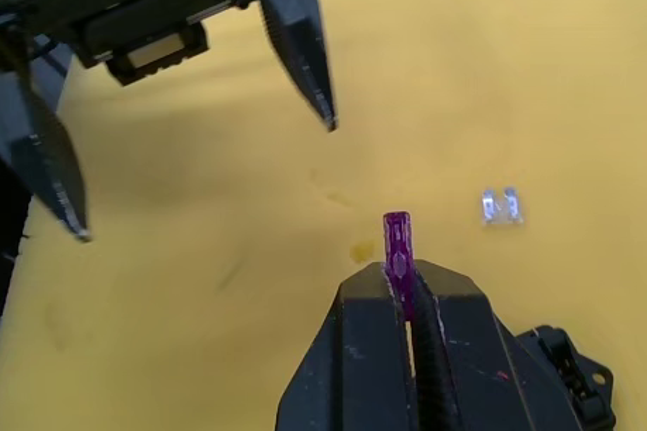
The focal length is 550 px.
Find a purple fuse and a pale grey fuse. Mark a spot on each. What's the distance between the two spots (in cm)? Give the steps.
Purple fuse: at (398, 250), depth ≈ 10.0 cm
Pale grey fuse: at (502, 206), depth ≈ 25.6 cm
Gap in the image plane ≈ 6.3 cm
Depth gap = 25.6 − 10.0 = 15.6 cm
Straight-line distance = √(gap in the image plane² + depth gap²) = √(6.3² + 15.6²) = 16.8 cm
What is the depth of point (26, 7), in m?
0.165
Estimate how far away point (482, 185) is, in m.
0.264
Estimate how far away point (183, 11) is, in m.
0.192
